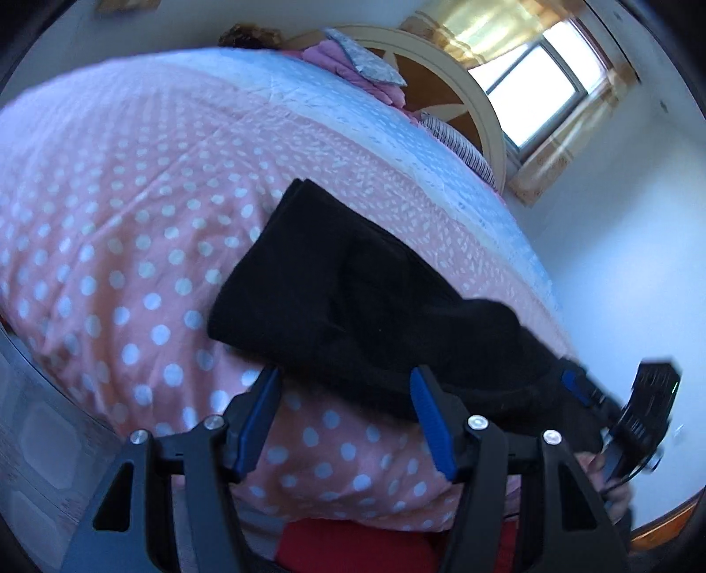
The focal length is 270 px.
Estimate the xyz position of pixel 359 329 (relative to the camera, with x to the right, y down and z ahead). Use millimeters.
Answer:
(8, 15, 143)

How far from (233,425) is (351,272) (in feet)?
0.350

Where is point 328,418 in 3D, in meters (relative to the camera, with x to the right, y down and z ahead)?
(-0.008, 0.057, 0.123)

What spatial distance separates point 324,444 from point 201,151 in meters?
0.222

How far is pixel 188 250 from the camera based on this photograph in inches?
4.96

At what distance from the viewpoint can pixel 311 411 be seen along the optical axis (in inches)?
4.72

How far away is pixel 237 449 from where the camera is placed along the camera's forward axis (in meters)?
0.063

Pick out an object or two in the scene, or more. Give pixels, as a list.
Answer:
- pink dotted bed cover [110,220]

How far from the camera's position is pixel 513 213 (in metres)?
1.754

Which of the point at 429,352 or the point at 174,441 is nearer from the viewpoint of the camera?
the point at 174,441

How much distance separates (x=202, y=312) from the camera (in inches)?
4.50

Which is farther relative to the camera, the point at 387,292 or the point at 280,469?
the point at 387,292

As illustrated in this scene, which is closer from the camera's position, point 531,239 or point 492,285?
point 492,285

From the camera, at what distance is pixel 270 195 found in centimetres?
18.4

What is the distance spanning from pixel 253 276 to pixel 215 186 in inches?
3.79

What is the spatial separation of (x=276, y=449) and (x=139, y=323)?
3.25 inches

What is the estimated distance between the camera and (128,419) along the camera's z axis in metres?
0.075

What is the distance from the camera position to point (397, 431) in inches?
5.38
